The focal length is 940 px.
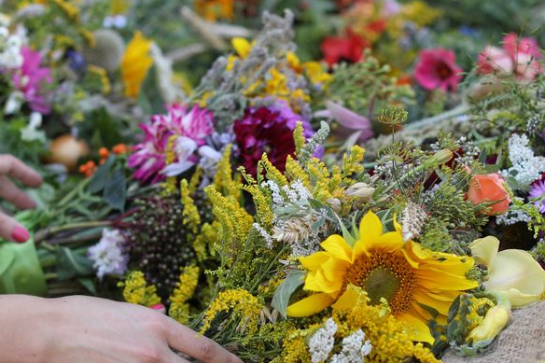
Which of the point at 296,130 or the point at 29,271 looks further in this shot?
the point at 29,271

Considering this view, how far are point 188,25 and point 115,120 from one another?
0.50 meters

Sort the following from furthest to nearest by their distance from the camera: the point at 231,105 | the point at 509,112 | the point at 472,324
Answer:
the point at 231,105
the point at 509,112
the point at 472,324

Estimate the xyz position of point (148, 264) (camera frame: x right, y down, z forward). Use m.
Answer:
(-0.18, 0.12, 1.39)

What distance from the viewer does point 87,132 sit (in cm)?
183

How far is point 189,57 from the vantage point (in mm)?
2146

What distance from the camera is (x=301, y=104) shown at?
59.4 inches

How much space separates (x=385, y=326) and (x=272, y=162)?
36 cm

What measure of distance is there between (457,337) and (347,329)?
0.14m

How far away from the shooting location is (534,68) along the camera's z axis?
1304mm

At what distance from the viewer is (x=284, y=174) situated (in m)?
1.21

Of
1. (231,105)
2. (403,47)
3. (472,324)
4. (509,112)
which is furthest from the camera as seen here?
(403,47)

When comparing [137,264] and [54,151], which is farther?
[54,151]

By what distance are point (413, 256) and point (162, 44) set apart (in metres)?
1.28

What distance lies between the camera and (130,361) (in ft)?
3.65

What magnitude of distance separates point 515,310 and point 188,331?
402mm

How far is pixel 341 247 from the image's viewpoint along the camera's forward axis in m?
1.02

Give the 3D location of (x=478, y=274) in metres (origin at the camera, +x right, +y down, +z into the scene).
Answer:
(0.25, 0.11, 1.13)

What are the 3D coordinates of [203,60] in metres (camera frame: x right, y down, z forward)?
(-0.15, -0.27, 2.14)

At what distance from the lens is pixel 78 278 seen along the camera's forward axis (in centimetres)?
157

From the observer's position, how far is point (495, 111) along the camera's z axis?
1.30 m

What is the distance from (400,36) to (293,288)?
1196 mm

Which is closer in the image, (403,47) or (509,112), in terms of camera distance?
(509,112)
